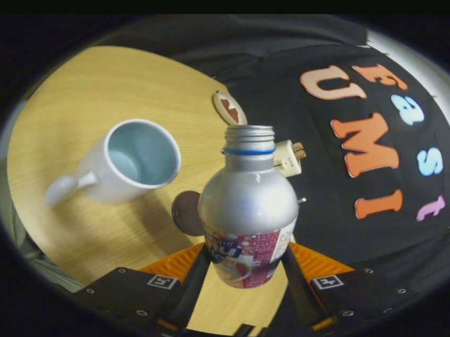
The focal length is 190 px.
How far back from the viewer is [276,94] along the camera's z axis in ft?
2.44

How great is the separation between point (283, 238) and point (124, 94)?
36.4 cm

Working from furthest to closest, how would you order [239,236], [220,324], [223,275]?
[220,324], [223,275], [239,236]

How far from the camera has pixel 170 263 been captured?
101 mm

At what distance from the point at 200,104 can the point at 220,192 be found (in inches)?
19.14

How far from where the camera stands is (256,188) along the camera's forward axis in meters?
0.10

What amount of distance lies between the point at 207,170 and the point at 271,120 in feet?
1.53

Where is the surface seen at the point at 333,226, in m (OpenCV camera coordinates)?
(0.433, 0.272, 0.641)

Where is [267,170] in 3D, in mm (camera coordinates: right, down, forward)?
(23, 1, 100)

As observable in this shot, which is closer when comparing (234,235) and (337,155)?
(234,235)

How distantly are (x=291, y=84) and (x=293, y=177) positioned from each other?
51.6cm

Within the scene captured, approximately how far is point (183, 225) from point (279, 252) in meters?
0.23

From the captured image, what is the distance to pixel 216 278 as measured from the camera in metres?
0.30

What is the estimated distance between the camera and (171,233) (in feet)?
0.91

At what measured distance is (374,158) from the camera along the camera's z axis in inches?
21.98

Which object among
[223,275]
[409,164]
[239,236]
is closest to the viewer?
[239,236]

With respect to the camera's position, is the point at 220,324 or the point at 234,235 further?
the point at 220,324

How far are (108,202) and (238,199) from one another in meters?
0.18

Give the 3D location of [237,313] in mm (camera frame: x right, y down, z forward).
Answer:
(6, 373, 270)

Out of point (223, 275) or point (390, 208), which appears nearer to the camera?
point (223, 275)

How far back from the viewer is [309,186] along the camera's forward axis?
694mm

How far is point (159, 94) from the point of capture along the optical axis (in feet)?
1.18

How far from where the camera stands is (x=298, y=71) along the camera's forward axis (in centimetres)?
67.7
